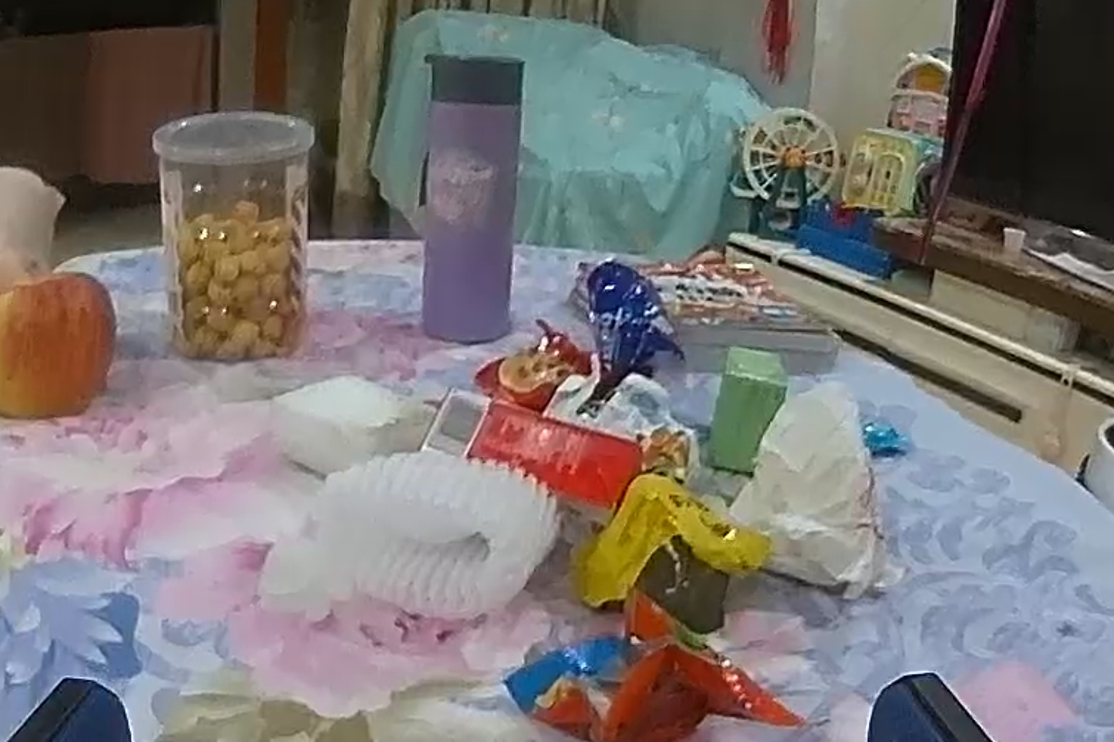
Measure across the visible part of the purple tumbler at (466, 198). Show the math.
Actual size ≈ 6.5 cm
Endpoints: (419, 196), (516, 201)
Size in the image = sqrt((516 - 419)^2 + (201 - 196)^2) = 97 px
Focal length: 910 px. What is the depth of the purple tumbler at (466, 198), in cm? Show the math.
Distance from the camera = focal length * actual size / size in the image = 910 * 6.5 / 97 = 61.0 cm
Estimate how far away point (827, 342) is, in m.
0.604
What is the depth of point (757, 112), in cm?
211.1
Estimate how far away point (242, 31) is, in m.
3.402
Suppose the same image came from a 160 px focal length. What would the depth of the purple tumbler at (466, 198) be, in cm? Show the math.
Distance from the camera = focal length * actual size / size in the image = 160 * 6.5 / 97 = 10.7 cm
